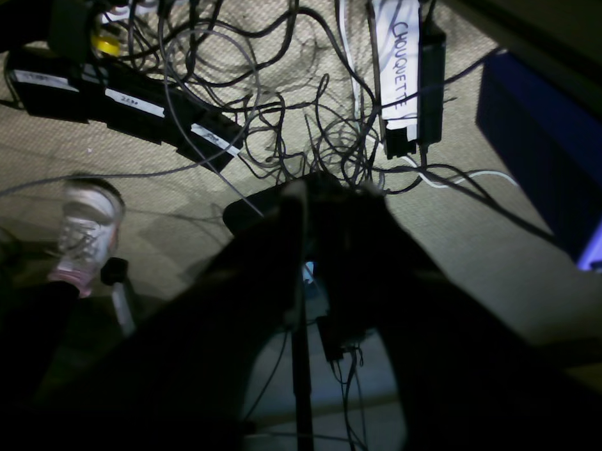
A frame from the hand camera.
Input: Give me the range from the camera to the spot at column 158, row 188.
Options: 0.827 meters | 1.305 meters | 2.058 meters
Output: 0.827 meters
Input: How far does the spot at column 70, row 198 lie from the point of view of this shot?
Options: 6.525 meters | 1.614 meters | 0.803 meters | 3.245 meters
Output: 0.803 meters
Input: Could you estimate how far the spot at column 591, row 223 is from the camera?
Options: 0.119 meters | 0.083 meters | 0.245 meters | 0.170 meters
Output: 0.119 meters
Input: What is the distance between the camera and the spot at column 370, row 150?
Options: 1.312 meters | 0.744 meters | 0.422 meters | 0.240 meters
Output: 0.744 meters
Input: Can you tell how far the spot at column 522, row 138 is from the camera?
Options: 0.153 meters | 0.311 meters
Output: 0.153 meters
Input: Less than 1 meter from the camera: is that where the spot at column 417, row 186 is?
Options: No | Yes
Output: Yes
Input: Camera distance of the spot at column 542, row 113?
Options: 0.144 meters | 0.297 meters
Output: 0.144 meters
